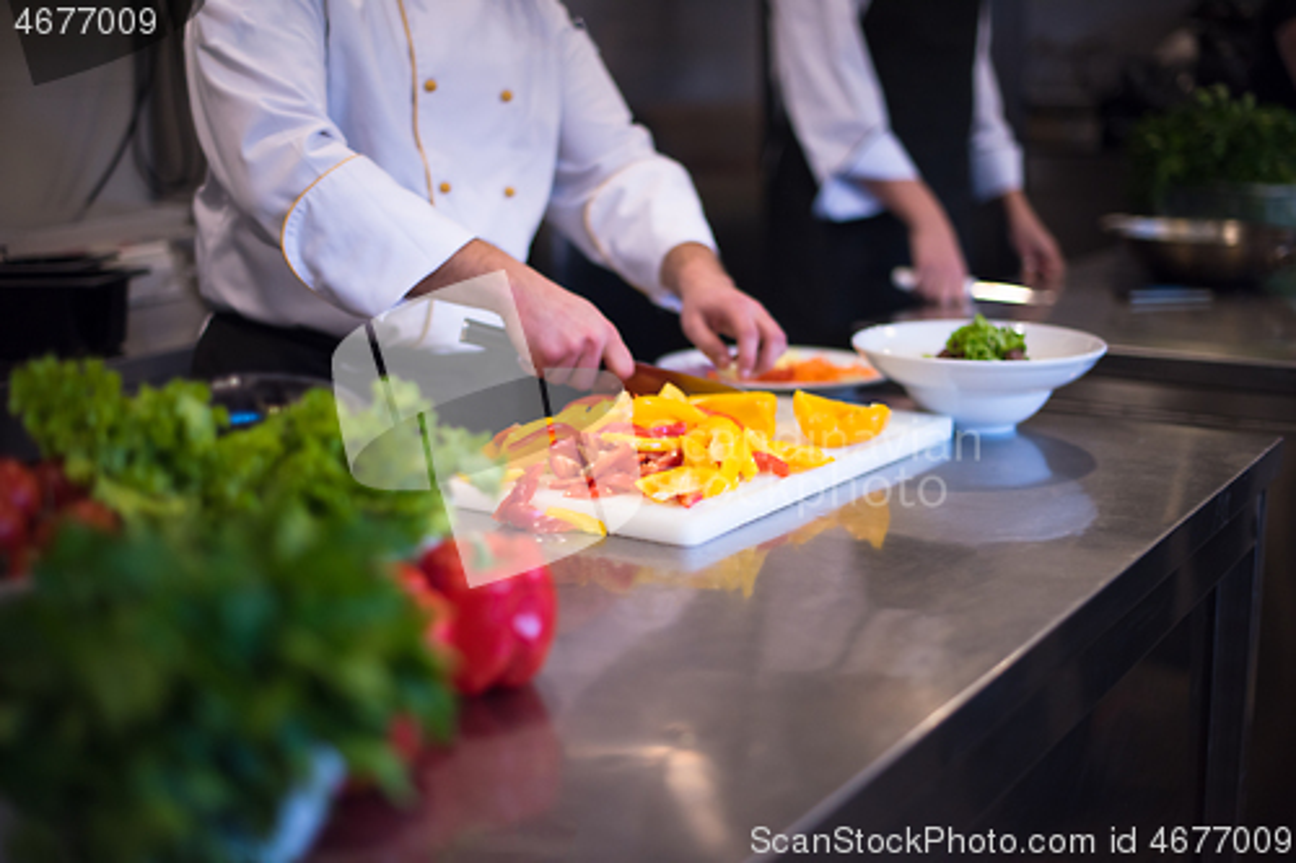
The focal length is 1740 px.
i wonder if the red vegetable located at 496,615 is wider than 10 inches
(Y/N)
N.
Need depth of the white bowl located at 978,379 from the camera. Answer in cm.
168.6 centimeters.
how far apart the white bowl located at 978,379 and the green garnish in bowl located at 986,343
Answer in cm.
5.0 centimeters.
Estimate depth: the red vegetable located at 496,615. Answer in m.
1.140 meters.
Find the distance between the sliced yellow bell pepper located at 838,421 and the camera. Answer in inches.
64.1 inches.
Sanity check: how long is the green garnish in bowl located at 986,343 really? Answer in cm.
7.7 centimeters.
